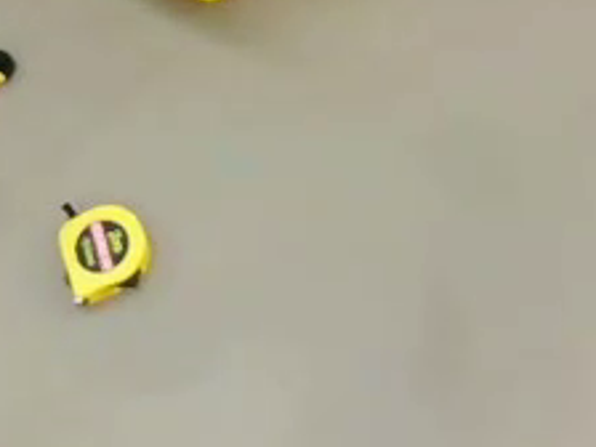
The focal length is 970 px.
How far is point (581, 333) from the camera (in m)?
0.573
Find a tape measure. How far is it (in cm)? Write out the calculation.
Position in the image: (105, 243)
Opposite edges: (105, 206), (105, 299)
Span in the image = 299 - 206 = 93 px
Actual span ≈ 6.5 cm
Distance = focal length × actual span / span in the image = 970 × 6.5 / 93 = 67.8 cm
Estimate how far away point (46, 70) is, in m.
0.748
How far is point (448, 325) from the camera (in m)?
0.594
